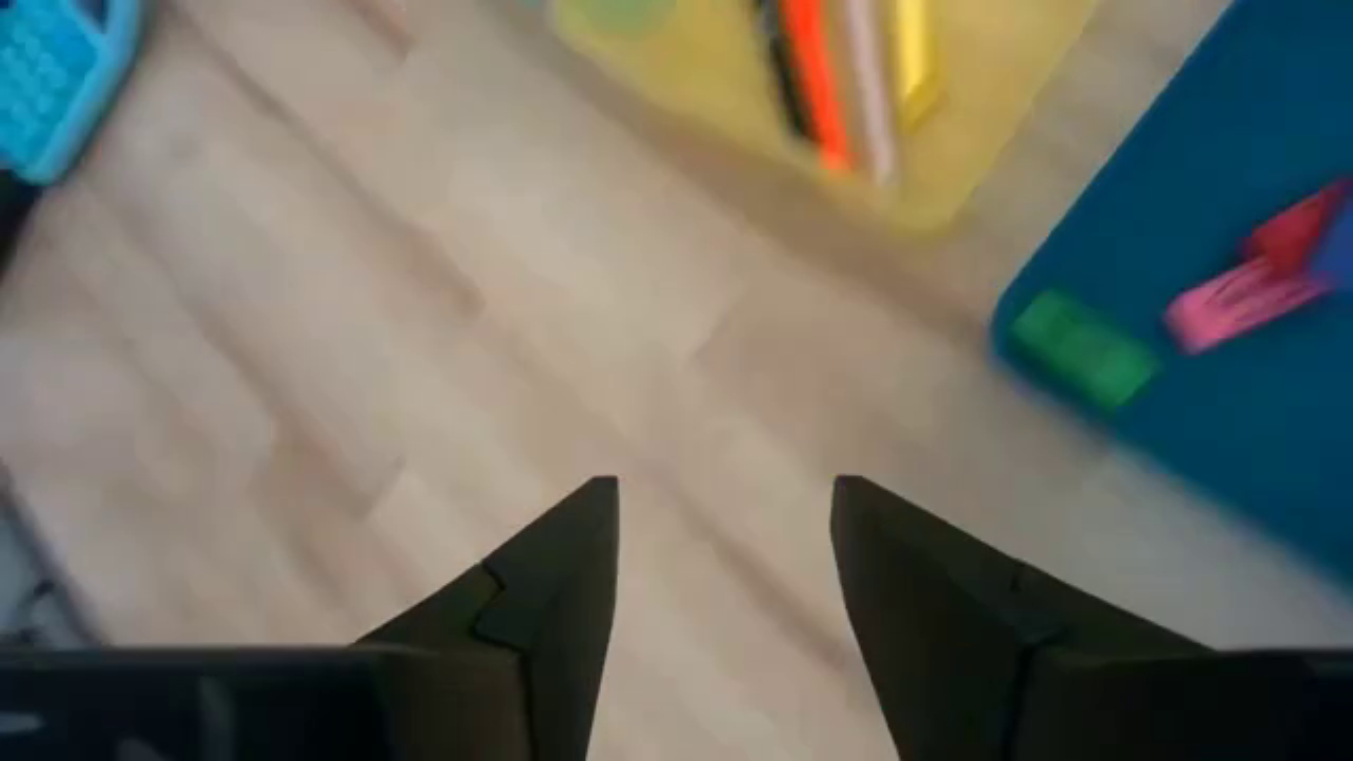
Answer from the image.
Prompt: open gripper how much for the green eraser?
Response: 3.2 centimetres

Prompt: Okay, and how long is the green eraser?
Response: 5.0 centimetres

